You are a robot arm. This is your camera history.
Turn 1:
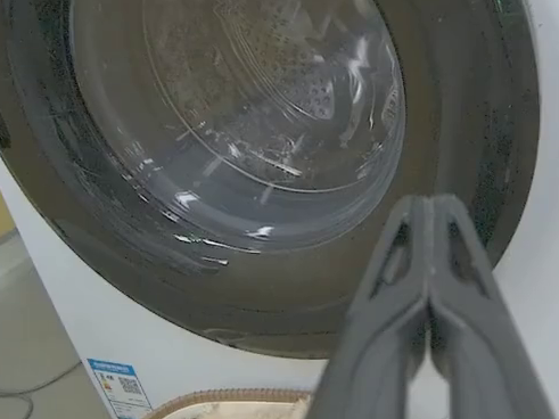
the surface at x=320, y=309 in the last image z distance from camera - 19.7 inches
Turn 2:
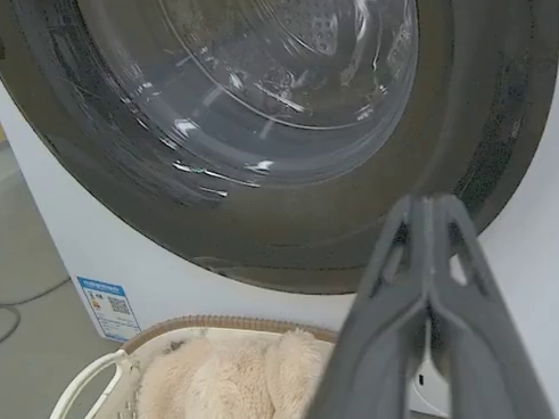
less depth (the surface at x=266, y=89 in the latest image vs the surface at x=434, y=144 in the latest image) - the surface at x=434, y=144 in the latest image
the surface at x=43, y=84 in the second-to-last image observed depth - 21.3 inches
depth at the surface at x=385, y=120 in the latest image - 17.8 inches
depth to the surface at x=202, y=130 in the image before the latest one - 22.1 inches
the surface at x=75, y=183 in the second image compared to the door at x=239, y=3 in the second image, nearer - the door at x=239, y=3 in the second image
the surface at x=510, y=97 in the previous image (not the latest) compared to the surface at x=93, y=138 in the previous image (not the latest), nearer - the surface at x=510, y=97 in the previous image (not the latest)
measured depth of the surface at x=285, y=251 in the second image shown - 20.6 inches
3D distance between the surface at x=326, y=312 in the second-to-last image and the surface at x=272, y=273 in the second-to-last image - 2.4 inches
